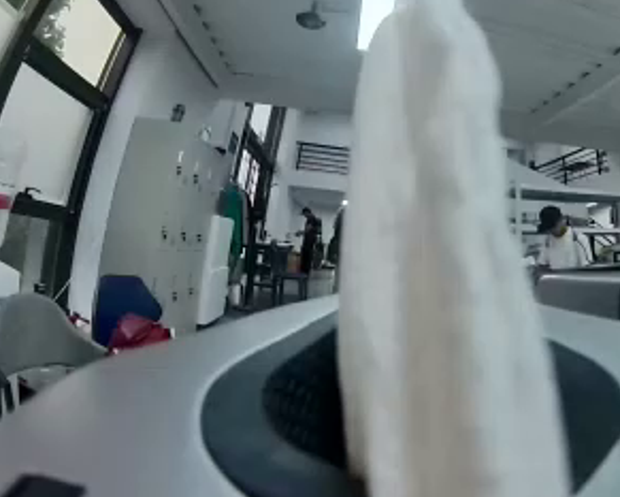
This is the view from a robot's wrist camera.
Please tell me the depth of the point at (160, 88) as seen from the camera.
Answer:
About 2.46 metres
depth of the point at (525, 114)
Answer:
About 3.10 metres
Which object, the point at (493, 15) or the point at (506, 58), has more distance to the camera?
Answer:
The point at (506, 58)
Guess how far the point at (122, 105) is from the lens.
Answer:
About 2.25 metres
Tell me how far it is between the point at (506, 58) and the point at (529, 58).
Answer:
About 0.22 metres
What distance is the point at (529, 58) from the camera at?
Answer:
About 2.03 metres
